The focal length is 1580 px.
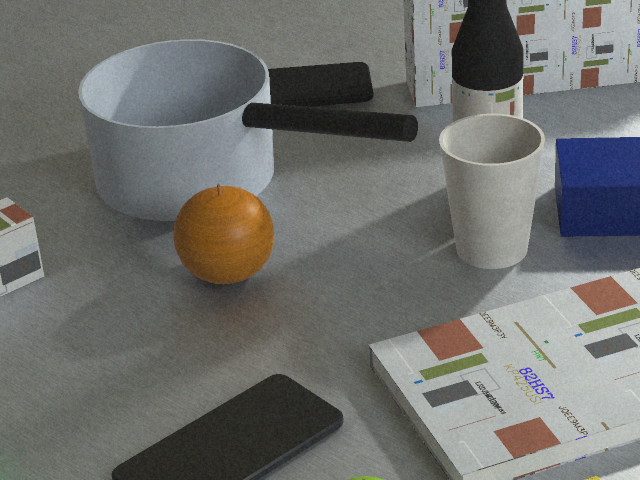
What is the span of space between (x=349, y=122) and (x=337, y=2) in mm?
491

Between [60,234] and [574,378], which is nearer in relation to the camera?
[574,378]

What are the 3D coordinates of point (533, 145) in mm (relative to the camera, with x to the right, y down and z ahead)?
(173, -77, 1283)

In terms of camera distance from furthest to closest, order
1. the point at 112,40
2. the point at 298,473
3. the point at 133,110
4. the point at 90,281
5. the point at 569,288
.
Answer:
the point at 112,40, the point at 133,110, the point at 90,281, the point at 569,288, the point at 298,473

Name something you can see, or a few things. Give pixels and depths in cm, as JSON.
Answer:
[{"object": "pot", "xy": [201, 149], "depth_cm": 135.3}, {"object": "phone", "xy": [239, 436], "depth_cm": 112.6}]

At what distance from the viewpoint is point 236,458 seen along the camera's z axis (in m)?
1.106

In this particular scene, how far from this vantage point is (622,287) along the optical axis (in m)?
1.231

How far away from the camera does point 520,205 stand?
126.3cm

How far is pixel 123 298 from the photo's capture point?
129.4 centimetres

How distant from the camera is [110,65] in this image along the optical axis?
1455mm

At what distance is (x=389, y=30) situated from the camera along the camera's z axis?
168.6cm

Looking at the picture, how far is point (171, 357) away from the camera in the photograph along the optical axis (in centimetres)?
122.3

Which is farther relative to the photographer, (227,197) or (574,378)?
(227,197)

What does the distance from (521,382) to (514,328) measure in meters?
0.066

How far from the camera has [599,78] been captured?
5.071 feet

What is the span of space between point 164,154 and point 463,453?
41.9 cm

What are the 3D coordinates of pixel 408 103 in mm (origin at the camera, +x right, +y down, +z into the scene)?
(87, -134, 1546)

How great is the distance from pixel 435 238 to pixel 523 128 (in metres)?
0.124
